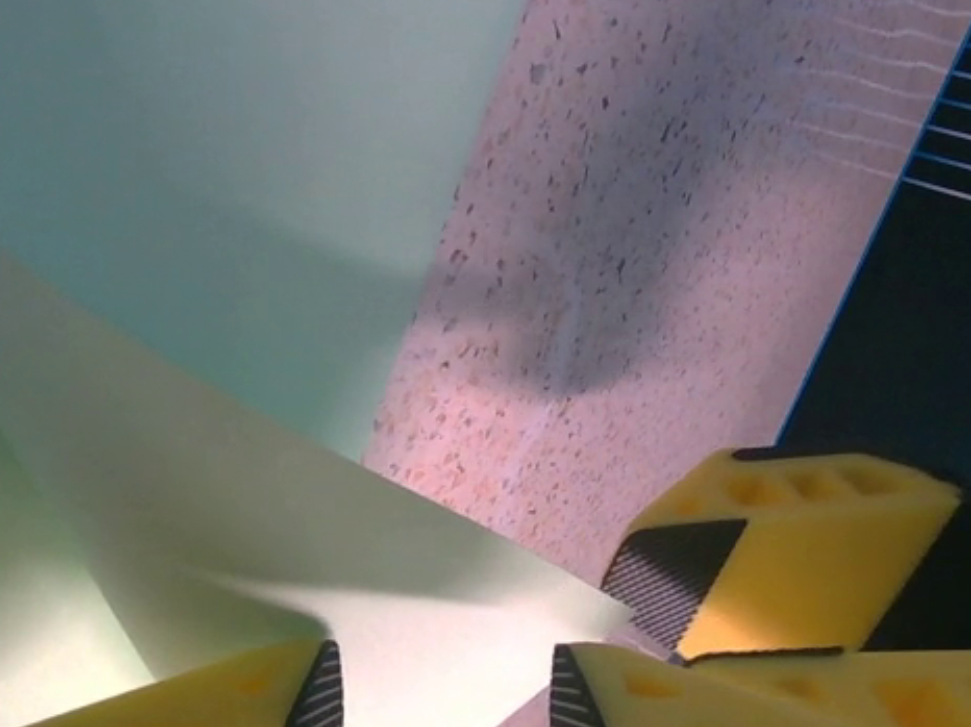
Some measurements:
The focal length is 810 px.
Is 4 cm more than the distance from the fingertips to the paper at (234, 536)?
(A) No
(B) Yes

(B)

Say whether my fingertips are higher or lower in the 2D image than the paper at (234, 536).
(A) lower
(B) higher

(A)

